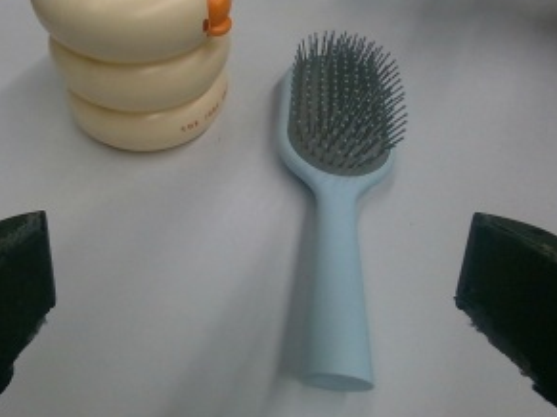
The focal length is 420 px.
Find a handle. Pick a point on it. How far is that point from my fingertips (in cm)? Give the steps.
Where the fingertips would meet: at (253, 226), depth ≈ 11.4 cm
Handle: at (337, 352), depth ≈ 16.9 cm
Ahead = object depth − fingertip depth = 16.9 − 11.4 = 5.5 cm
Right of the fingertips ≈ 3.9 cm
Down from the fingertips ≈ 5.6 cm
Distance = √(ahead² + right² + down²) = √(5.5² + 3.9² + 5.6²) = 8.8 cm
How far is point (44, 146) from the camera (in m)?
0.26
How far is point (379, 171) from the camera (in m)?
0.23
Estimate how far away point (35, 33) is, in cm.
32.9
